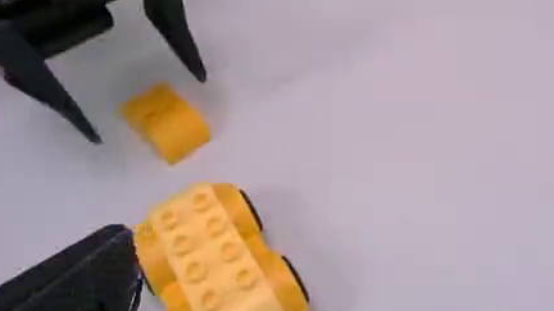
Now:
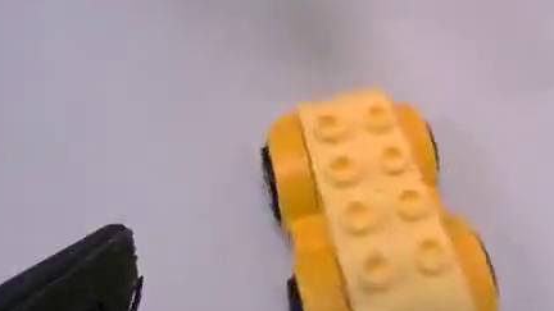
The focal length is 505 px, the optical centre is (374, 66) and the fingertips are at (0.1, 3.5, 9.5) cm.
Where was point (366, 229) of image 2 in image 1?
[200, 277]
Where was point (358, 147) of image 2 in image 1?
[190, 226]
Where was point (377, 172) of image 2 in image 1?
[204, 237]
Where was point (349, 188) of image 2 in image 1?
[187, 255]
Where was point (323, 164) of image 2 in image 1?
[169, 245]
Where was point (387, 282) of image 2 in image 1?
[217, 304]
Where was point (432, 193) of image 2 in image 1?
[247, 239]
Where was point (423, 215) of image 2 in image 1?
[239, 255]
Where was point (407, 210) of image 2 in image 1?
[227, 256]
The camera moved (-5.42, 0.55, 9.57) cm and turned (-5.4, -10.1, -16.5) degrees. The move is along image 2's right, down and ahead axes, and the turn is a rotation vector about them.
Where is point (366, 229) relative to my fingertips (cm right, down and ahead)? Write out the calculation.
In image 1: (200, 277)
Lens distortion: small
Without the rotation = (200, 277) rotated by (5.4, 10.1, 16.5) degrees = (256, 174)
Parallax in x = 256 - 366 = -110 px
Pixels from centre = 256 - 374 = -118 px
Depth = (focal length * move right - pixels from centre * move ahead) / parallax = (505 * (-5.42) - (-118) * 9.57) / (-110) = (-2737.1 - (-1129.26)) / (-110) = -1607.84 / (-110) = 14.6 cm
Right of the camera = (x - centre x) * depth / focal length = (366 - 374) * 14.6 / 505 = -0.2 cm
Down from the camera = (y - centre y) * depth / focal length = (229 - 66) * 14.6 / 505 = 4.7 cm
Offset = (right, down, depth) - fingertips = (-0.2, 4.7, 14.6) - (0.1, 3.5, 9.5) = (-0.3, 1.2, 5.1) cm
Between the fingers? no
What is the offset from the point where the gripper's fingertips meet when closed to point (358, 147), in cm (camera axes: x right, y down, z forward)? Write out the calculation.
In image 1: (190, 226)
Lens distortion: small
Without the rotation = (190, 226) rotated by (5.4, 10.1, 16.5) degrees = (259, 127)
Parallax in x = 259 - 358 = -99 px
Pixels from centre = 259 - 374 = -115 px
Depth = (focal length * move right - pixels from centre * move ahead) / parallax = (505 * (-5.42) - (-115) * 9.57) / (-99) = (-2737.1 - (-1100.55)) / (-99) = -1636.55 / (-99) = 16.5 cm
Right of the camera = (x - centre x) * depth / focal length = (358 - 374) * 16.5 / 505 = -0.5 cm
Down from the camera = (y - centre y) * depth / focal length = (147 - 66) * 16.5 / 505 = 2.6 cm
Offset = (right, down, depth) - fingertips = (-0.5, 2.6, 16.5) - (0.1, 3.5, 9.5) = (-0.6, -0.9, 7.0) cm
Between the fingers? no
